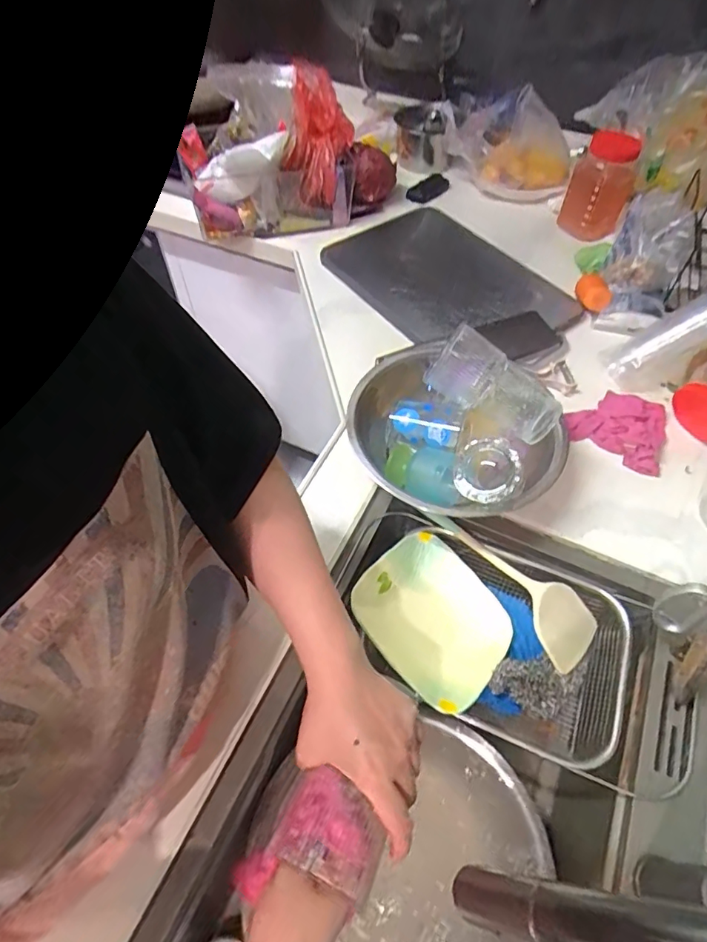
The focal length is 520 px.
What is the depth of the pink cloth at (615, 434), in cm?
76.3
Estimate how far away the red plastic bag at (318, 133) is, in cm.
103.7
